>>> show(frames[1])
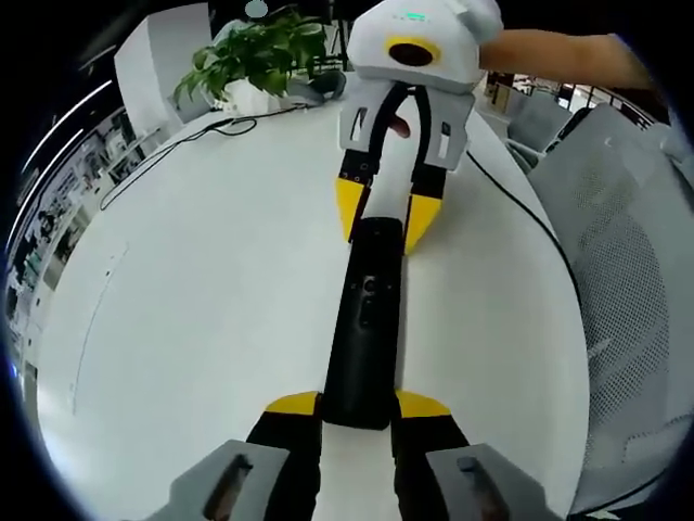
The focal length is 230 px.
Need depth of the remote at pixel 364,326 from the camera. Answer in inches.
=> 5.1 inches
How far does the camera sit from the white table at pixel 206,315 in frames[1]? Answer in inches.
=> 6.2 inches
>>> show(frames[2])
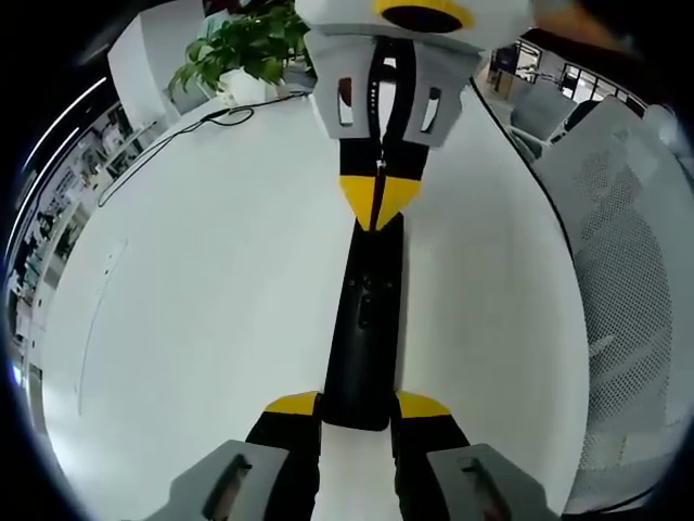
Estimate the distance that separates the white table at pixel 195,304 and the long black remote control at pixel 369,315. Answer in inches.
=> 5.8 inches
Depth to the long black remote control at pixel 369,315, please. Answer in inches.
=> 5.2 inches
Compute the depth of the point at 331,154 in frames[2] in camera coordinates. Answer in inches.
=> 9.7 inches
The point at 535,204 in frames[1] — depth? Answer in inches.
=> 8.8 inches
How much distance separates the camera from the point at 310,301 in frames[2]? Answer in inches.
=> 6.2 inches
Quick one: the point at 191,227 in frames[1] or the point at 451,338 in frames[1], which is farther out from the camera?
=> the point at 191,227 in frames[1]
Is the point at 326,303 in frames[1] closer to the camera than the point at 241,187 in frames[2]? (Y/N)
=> Y
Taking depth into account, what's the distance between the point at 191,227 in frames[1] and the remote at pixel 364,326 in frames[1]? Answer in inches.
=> 9.5 inches
